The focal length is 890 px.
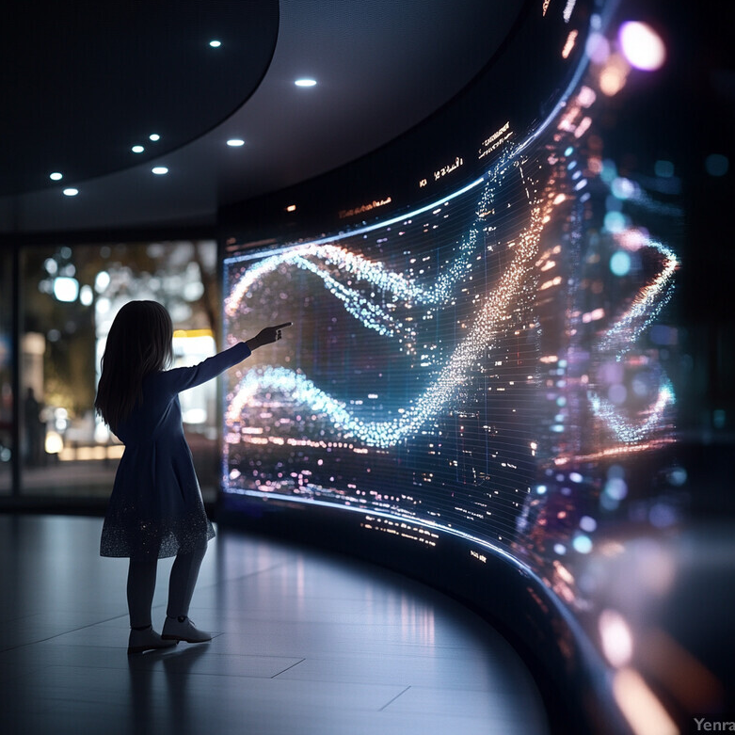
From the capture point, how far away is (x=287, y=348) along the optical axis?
643 cm

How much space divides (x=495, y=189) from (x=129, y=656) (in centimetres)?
240

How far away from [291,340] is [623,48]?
4409 millimetres

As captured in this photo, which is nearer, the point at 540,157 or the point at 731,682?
the point at 731,682

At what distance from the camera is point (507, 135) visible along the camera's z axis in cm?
369

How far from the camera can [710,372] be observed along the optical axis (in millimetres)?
1737

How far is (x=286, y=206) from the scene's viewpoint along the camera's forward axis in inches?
262

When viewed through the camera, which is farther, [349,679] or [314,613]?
[314,613]

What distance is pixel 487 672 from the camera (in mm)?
3189

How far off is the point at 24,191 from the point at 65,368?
7.91 ft

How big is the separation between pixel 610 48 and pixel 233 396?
5224 millimetres

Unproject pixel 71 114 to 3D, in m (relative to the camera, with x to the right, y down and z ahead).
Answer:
(-1.65, -1.41, 4.98)

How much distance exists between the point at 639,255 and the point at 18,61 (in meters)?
3.35

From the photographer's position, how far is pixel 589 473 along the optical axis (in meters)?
2.41

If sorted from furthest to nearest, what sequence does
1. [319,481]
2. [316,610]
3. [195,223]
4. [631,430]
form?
[195,223] > [319,481] > [316,610] > [631,430]

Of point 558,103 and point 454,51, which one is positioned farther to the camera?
point 454,51

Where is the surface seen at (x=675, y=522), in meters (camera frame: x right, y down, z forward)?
(0.62, 0.31, 1.80)

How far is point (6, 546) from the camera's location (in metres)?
6.50

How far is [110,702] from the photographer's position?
2881mm

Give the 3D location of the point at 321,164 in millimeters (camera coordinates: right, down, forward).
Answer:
(-314, -1384, 6072)

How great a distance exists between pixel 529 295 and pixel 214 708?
1794 millimetres

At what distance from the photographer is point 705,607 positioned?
1733 mm

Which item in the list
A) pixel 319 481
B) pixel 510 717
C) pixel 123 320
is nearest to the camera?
pixel 510 717
